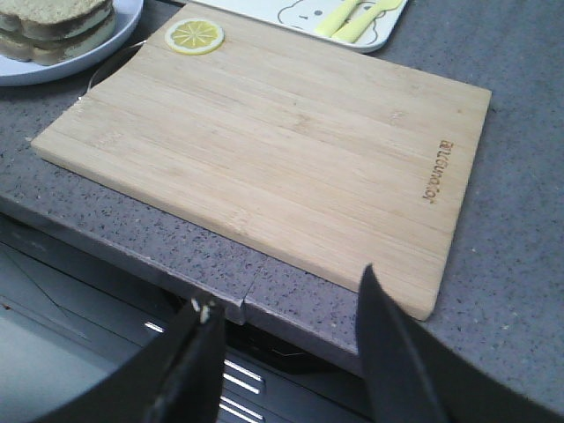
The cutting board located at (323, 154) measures 31.6 centimeters across.
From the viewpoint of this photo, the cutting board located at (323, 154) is 35.0 centimeters away.
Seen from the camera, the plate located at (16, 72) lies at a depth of 38.7 centimeters.
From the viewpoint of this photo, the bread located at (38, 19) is 39.6 centimeters away.
